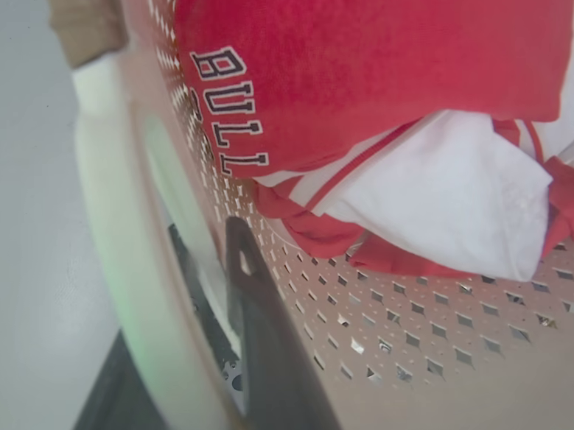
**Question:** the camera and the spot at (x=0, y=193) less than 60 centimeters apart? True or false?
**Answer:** true

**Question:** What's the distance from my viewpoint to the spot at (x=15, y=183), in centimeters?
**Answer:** about 36.5 centimeters

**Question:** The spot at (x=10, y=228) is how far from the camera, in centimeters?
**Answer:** about 37.9 centimeters

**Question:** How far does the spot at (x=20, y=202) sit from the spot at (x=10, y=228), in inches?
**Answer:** about 1.5 inches

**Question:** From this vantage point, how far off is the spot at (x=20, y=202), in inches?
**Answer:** about 14.6 inches

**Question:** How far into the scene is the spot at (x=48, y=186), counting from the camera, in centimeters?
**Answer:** about 37.2 centimeters

